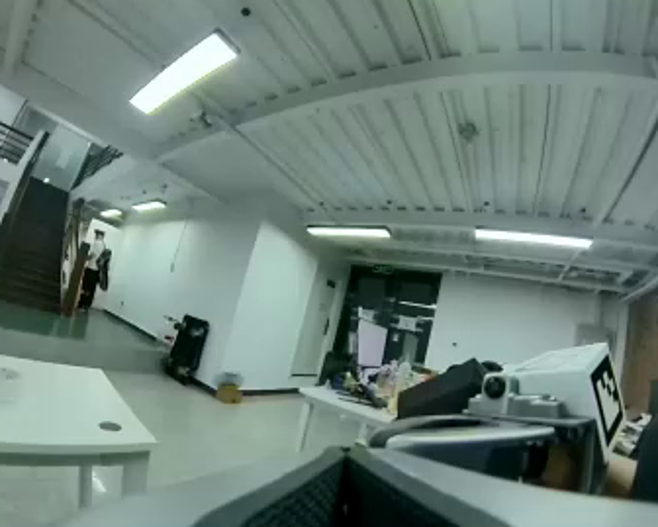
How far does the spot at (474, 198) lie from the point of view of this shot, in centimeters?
248.6 centimeters
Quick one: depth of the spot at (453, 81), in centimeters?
135.0 centimeters
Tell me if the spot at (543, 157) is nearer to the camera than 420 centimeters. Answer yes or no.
Yes
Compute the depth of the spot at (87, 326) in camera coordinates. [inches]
123.7 inches
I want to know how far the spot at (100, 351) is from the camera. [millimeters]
2631 millimeters
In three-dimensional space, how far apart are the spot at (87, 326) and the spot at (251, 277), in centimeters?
229.8 centimeters
